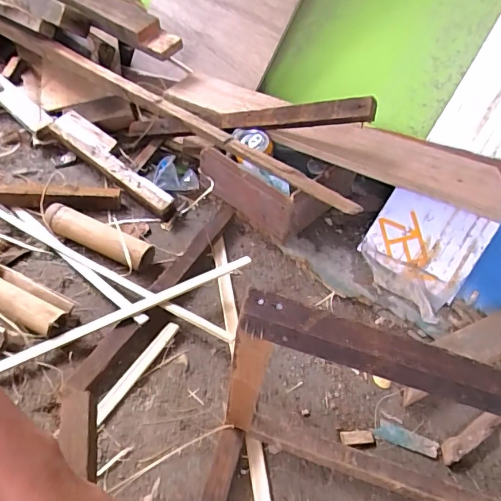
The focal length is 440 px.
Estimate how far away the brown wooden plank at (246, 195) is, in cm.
77.5
